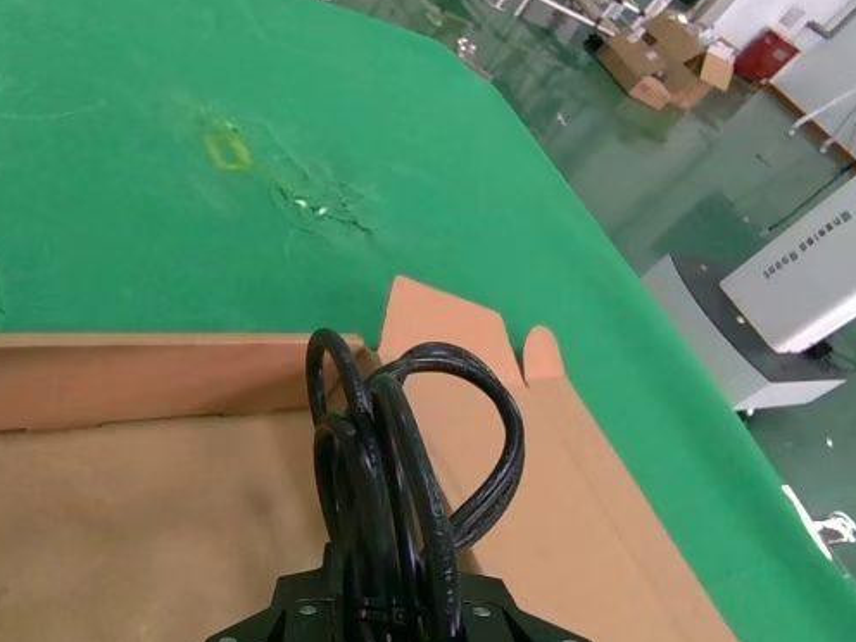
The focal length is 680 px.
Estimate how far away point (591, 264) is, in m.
0.638
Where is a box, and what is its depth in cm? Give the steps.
Location: (634, 64)
Edges: (609, 39), (669, 99)
Apparent size = sqrt((669 - 609)^2 + (99 - 39)^2) = 85 px
True size ≈ 55.4 cm
Depth = focal length * true size / apparent size = 680 * 55.4 / 85 = 443.2 cm
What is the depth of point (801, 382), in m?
2.000
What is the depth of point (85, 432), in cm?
28.4
